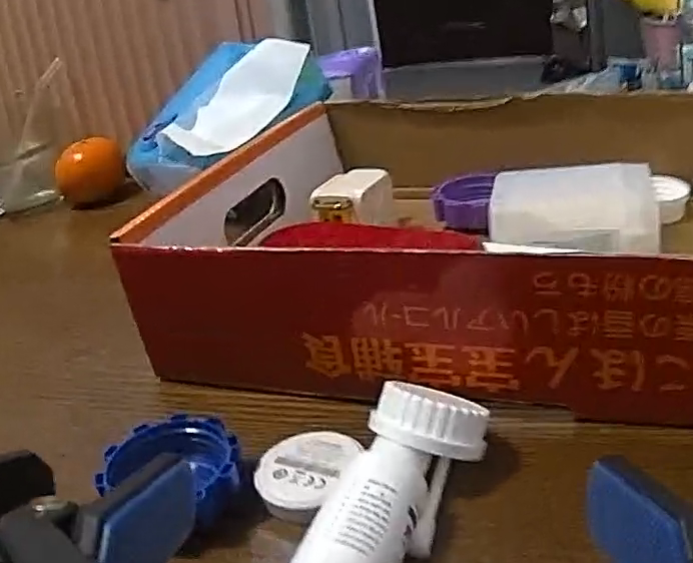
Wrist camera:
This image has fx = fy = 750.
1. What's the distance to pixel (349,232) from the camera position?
37.7 cm.
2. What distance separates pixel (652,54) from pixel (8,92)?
246.3 cm.
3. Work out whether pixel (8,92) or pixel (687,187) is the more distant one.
Pixel (8,92).
